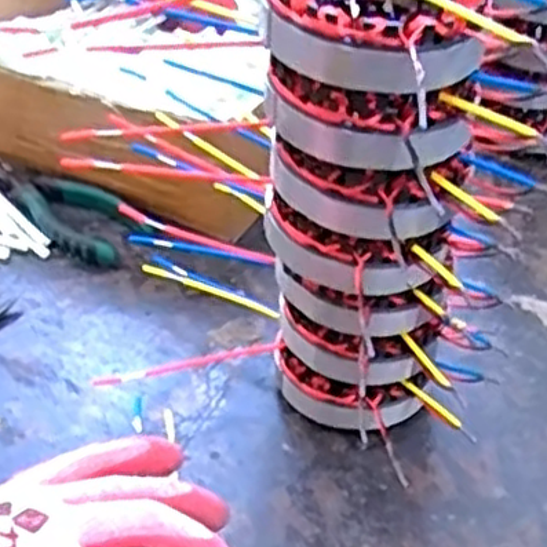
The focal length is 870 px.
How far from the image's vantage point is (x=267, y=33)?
32.9 cm

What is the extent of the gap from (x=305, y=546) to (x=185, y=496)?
0.072 meters

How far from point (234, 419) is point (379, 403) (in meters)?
0.081

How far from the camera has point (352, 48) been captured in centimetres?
30.9

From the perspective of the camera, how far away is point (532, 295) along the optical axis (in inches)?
21.28

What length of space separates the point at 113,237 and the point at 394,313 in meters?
0.234

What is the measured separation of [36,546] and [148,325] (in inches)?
8.27

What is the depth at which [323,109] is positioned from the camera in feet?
1.092

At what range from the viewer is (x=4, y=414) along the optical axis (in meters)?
0.469

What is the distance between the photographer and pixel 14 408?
47.7cm

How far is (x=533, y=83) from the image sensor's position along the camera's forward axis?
0.605m

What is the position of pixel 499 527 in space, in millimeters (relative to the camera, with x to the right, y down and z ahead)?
(110, 124, 406)

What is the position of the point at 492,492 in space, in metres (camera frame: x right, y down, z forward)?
(0.111, 0.111, 0.424)

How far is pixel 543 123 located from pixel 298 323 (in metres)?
0.302

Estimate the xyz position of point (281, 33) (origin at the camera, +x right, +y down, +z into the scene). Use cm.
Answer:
(0.4, -8.6, 32.6)

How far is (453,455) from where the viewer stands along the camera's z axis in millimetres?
443

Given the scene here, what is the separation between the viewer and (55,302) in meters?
0.530
